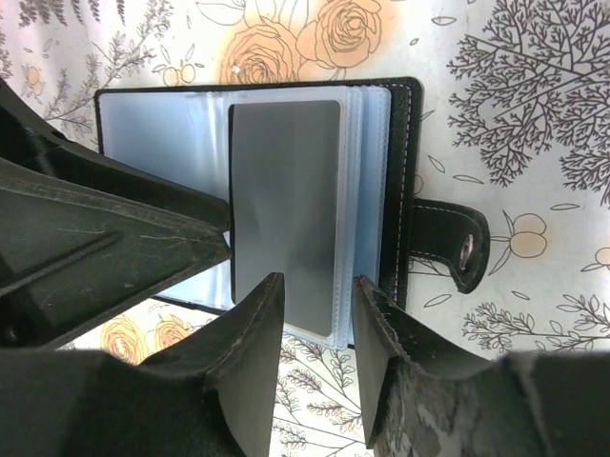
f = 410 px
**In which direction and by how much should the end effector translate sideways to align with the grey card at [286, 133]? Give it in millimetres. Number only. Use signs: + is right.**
-11

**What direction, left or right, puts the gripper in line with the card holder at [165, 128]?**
left

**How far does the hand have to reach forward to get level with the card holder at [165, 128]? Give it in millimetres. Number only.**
79

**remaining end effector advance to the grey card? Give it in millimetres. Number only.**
43

